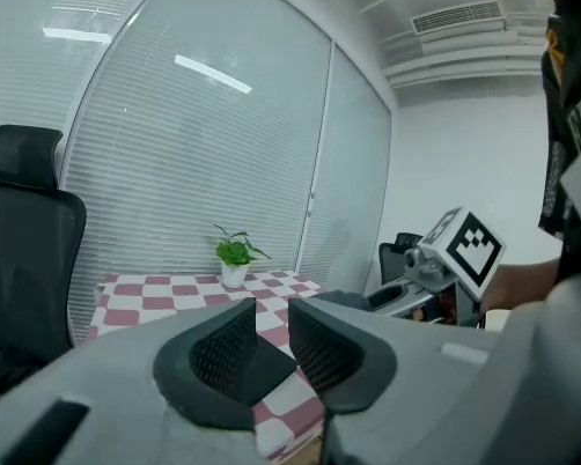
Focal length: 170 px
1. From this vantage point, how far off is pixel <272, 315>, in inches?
19.9
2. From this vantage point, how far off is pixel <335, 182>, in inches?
43.1
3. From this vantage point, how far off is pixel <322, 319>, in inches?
3.2
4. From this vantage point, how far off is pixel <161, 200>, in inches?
20.4
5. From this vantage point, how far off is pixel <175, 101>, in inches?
17.8
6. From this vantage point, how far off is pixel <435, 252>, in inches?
5.7
